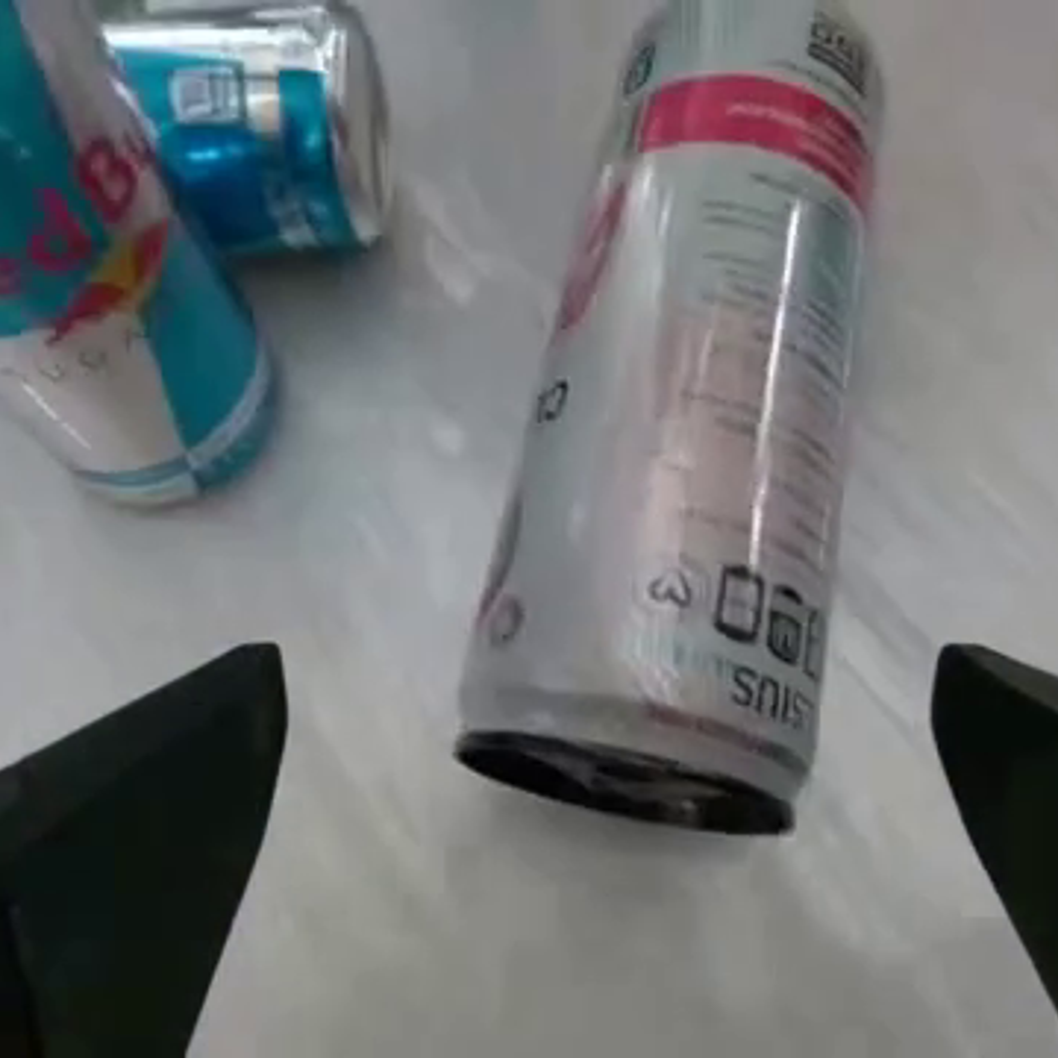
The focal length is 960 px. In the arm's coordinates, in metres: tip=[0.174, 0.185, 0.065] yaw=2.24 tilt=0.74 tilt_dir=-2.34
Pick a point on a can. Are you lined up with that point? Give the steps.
Can: at (645, 659)
Spot straight below the gripper: (633, 720)
Gap right in the image ≈ 0.002 m
Gap up in the image ≈ 0.009 m
Image right, in the arm's axes = (cos(yaw), sin(yaw)) = (cos(2.24), sin(2.24)) = (-0.620, 0.784)
Image up, in the arm's axes = (-sin(yaw), cos(yaw)) = (-0.784, -0.620)
Move = gap right × image right + gap up × image up = 0.002 × (-0.620, 0.784) + 0.009 × (-0.784, -0.620) = (-0.008, -0.004) m
Goal = tip + move = (0.174, 0.185) + (-0.008, -0.004) = (0.166, 0.181) m
Distance to move = √((-0.008)² + (-0.004)²) = 0.009 m
Lined up (within 0.02 m)? 0.009 < 0.02, so yes
